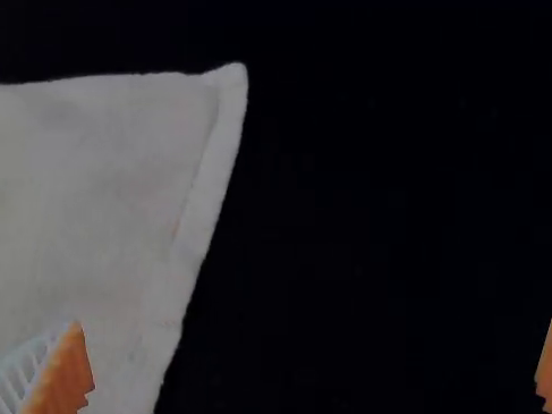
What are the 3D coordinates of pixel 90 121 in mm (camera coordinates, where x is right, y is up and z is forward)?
(-83, 38, 265)

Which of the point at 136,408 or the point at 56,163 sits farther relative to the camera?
the point at 56,163

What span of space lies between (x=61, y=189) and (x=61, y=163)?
1.3 centimetres

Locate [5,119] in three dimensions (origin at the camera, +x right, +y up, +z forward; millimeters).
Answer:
(-127, 42, 262)

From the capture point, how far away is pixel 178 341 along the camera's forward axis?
0.713 ft

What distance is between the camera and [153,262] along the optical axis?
0.231 meters

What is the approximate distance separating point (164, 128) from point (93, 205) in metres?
0.045

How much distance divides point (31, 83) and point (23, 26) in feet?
0.220

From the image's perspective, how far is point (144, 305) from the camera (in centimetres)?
22.3

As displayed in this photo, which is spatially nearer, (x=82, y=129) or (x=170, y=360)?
(x=170, y=360)

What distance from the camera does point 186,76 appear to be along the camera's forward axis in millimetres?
278

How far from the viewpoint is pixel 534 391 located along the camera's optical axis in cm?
19.2

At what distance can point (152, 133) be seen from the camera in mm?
260

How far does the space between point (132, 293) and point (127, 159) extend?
0.193 ft

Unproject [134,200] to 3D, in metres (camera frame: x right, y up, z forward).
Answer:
(-0.056, 0.003, 0.244)

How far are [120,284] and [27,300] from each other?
4.1 centimetres

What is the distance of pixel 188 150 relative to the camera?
0.832ft

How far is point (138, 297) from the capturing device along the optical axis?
8.84 inches

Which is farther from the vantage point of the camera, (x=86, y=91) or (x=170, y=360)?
(x=86, y=91)

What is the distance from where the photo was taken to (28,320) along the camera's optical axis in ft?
0.729

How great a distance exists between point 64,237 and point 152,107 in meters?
0.071
